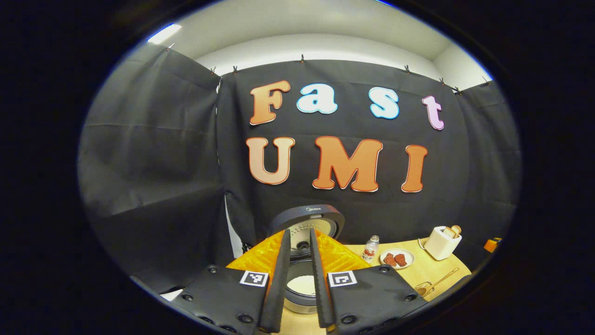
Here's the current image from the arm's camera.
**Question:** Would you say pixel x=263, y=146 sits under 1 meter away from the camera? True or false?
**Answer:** True

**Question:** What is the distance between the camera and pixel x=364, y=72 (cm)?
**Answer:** 68.7 centimeters from the camera.

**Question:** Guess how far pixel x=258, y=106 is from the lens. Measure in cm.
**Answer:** Maybe 84.5 centimeters.

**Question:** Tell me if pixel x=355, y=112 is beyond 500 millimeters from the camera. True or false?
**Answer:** True

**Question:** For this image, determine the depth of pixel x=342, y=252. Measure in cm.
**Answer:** Its depth is about 8.7 centimeters.

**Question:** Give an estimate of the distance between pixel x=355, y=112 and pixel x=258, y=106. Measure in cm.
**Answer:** They're about 59.3 centimeters apart.

